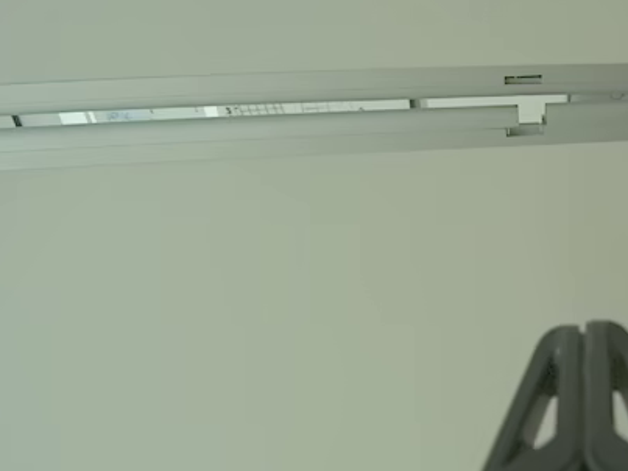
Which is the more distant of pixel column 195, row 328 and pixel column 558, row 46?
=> Pixel column 195, row 328
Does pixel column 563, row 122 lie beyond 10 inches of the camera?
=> Yes
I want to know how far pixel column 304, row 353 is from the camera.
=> Approx. 32.6 inches
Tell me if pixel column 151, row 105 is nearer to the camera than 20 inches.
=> No
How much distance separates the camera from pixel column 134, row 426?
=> Approx. 36.4 inches
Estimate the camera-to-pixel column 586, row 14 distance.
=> Approx. 23.6 inches
